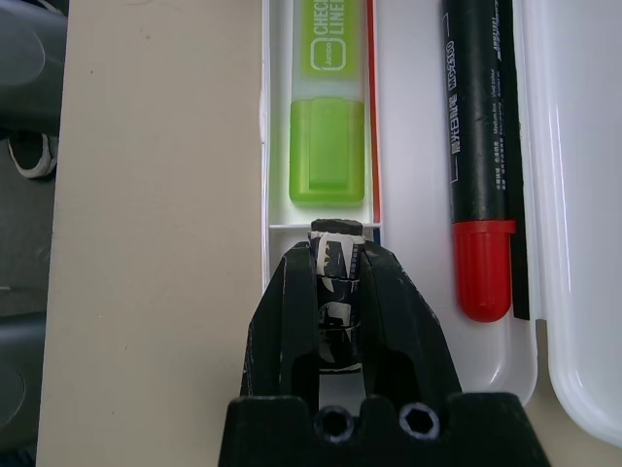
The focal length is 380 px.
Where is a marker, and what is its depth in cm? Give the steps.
Position in the image: (482, 228)
Opposite edges: (450, 161), (503, 159)
Size in the image = √((503 − 450)² + (161 − 159)²) = 53 px
Actual size ≈ 1.7 cm
Depth = focal length × actual size / size in the image = 380 × 1.7 / 53 = 12.2 cm
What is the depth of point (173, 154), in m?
0.137
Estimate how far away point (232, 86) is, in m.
0.140
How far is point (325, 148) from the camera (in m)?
0.127
